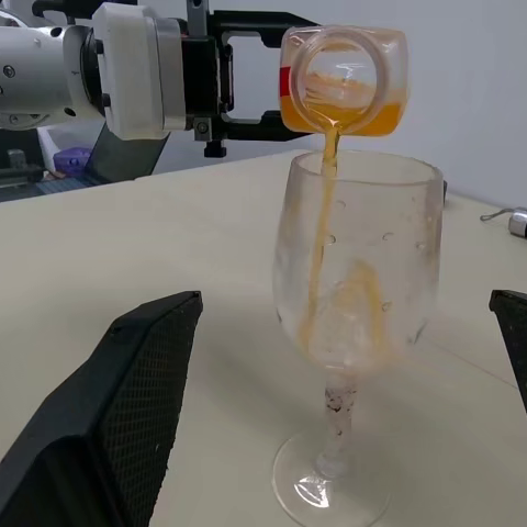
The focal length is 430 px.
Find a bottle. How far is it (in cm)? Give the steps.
Position in the image: (344, 74)
Endpoints: (281, 77), (407, 83)
Span in pixels = sqrt((407 - 281)**2 + (83 - 77)**2) = 126 px
Real span ~ 5.1 cm
Distance = focal length * real span / span in pixels = 430 * 5.1 / 126 = 17.4 cm
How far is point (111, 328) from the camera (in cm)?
7.5
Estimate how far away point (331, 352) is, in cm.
18.0
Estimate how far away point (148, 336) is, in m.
0.073
